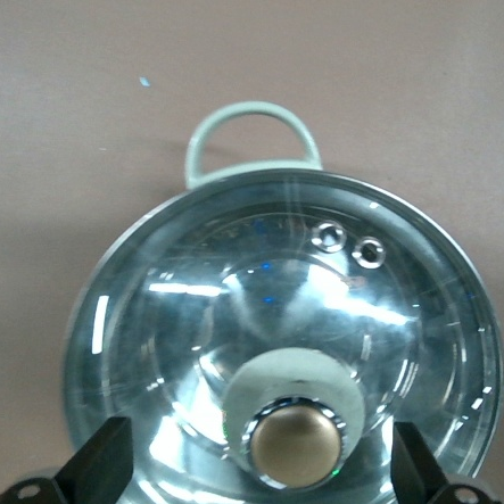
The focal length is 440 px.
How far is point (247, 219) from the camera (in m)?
0.239
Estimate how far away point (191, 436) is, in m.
0.270
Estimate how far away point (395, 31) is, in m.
0.335
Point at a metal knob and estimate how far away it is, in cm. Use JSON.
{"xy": [292, 446], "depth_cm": 18.5}
